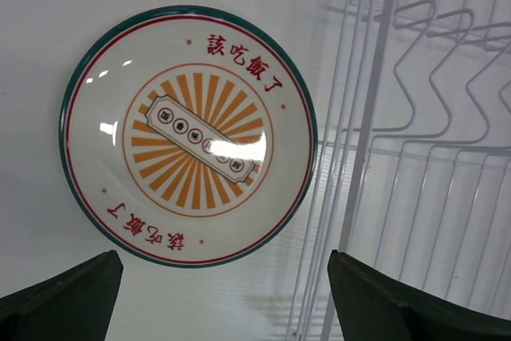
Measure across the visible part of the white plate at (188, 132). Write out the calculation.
True size ≈ 19.8 cm
Edge pixels: (60, 136), (316, 136)
Size in pixels = 316 − 60 = 256 px
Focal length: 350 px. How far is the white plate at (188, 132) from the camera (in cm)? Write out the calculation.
Distance from the camera = focal length × true size / size in pixels = 350 × 19.8 / 256 = 27.1 cm
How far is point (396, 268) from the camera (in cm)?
35.9
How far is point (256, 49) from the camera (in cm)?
27.0
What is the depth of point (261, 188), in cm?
30.9
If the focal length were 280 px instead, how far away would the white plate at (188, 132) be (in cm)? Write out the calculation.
Distance from the camera = focal length × true size / size in pixels = 280 × 19.8 / 256 = 21.7 cm
